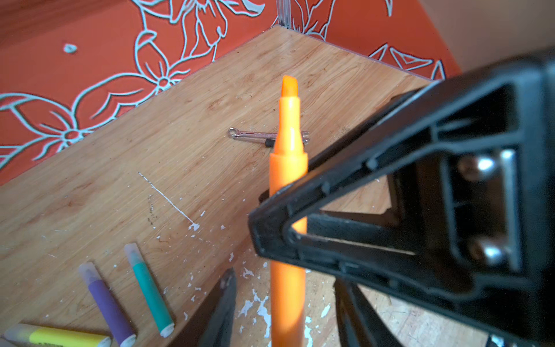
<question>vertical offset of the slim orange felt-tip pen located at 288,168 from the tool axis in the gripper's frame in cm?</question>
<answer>Move 5 cm up.</answer>
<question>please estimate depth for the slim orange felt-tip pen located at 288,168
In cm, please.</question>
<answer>About 7 cm.</answer>
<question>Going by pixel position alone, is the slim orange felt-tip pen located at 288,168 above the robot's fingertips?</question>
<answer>Yes.</answer>
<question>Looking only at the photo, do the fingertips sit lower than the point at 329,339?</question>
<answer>No.</answer>
